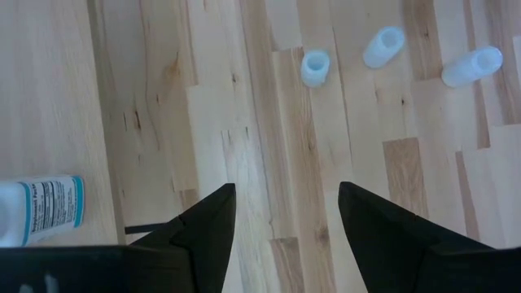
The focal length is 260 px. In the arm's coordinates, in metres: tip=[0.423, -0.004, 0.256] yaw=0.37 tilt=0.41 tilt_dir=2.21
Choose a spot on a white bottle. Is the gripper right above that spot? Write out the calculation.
White bottle: at (42, 202)
Spot straight below the gripper: (293, 171)
Offset right in the picture ≈ -0.192 m
Offset up in the picture ≈ -0.017 m
Picture right, in the arm's axes = (cos(yaw), sin(yaw)) = (cos(0.37), sin(0.37)) = (0.932, 0.362)
Picture up, in the arm's axes = (-sin(yaw), cos(yaw)) = (-0.362, 0.932)
Move = offset right × picture right + offset up × picture up = -0.192 × (0.932, 0.362) + (-0.017) × (-0.362, 0.932) = (-0.173, -0.085) m
New position = tip + move = (0.423, -0.004) + (-0.173, -0.085) = (0.250, -0.089) m
Distance to move = √((-0.173)² + (-0.085)²) = 0.193 m
Lined up (within 0.02 m)? 0.193 ≥ 0.02, so no
